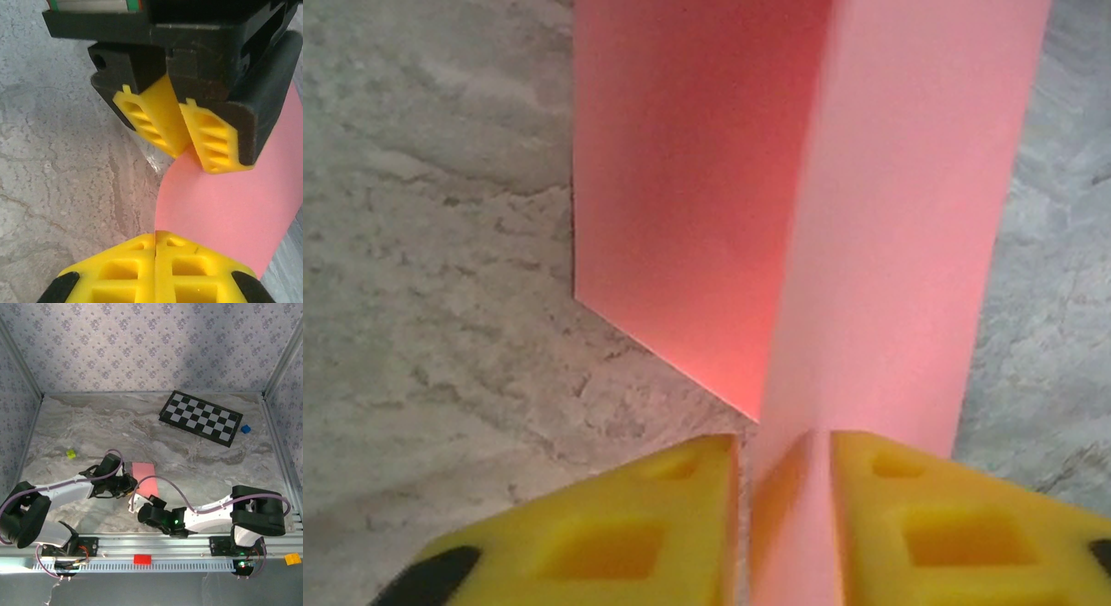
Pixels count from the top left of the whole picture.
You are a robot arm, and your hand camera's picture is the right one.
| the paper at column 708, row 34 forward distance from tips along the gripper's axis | 0.4 in |
